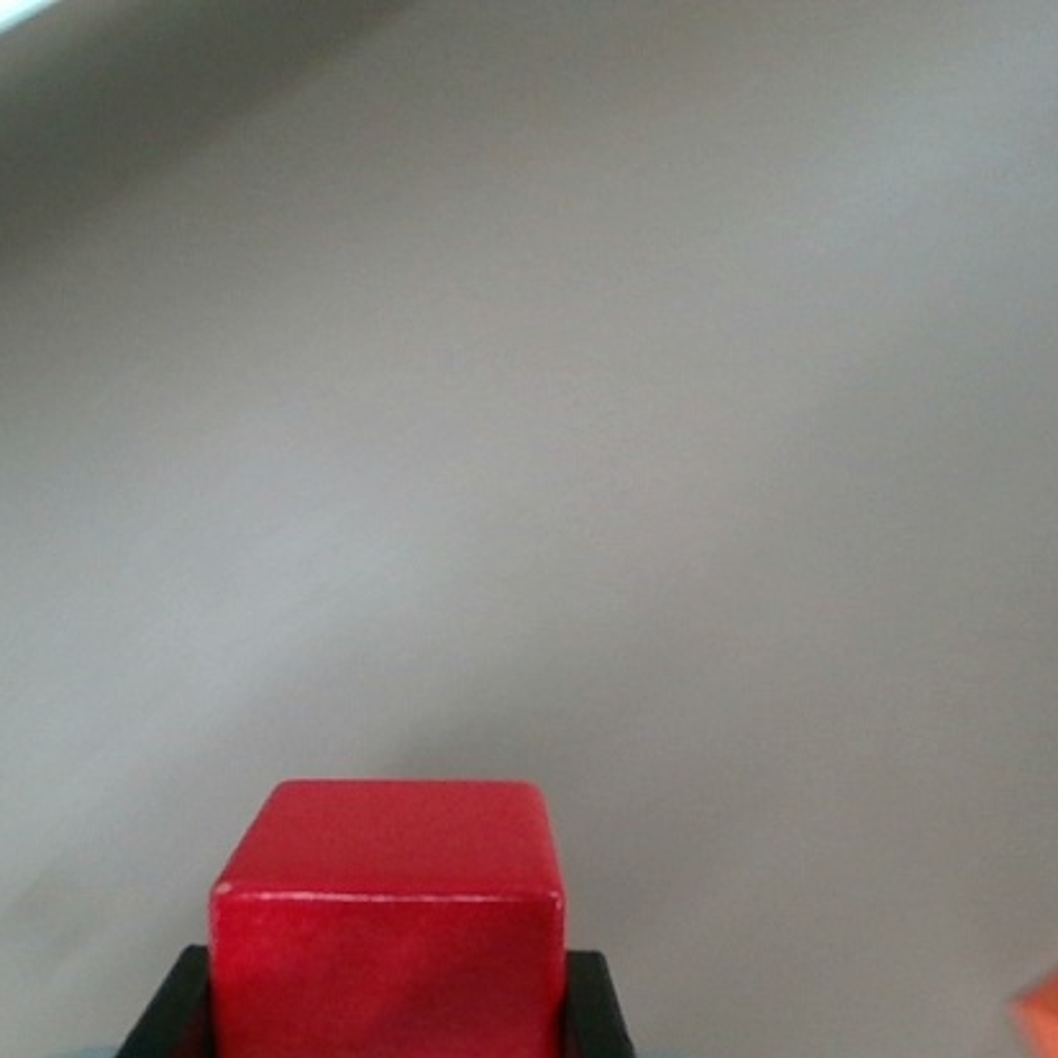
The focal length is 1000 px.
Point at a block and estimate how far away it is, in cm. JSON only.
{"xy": [385, 910], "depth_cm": 14.3}
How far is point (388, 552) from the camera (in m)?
0.387
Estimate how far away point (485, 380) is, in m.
0.397
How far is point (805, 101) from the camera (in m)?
0.429
